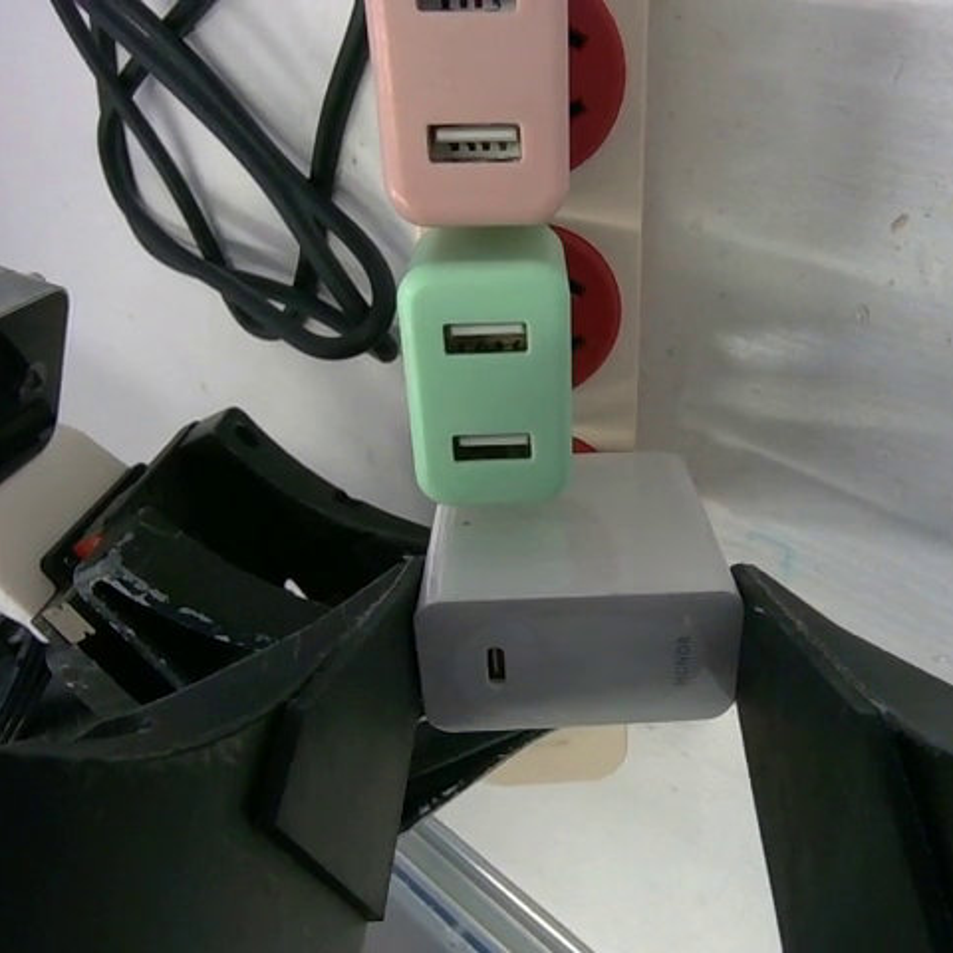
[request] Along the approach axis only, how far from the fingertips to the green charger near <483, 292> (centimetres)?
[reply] The green charger near <483, 292>: 1.2 centimetres.
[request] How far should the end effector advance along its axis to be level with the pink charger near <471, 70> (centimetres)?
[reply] Roughly 2.6 centimetres ahead of the tips.
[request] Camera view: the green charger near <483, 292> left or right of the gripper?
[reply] Left, I think.
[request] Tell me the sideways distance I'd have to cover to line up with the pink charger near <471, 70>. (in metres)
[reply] Approximately 0.014 metres left.
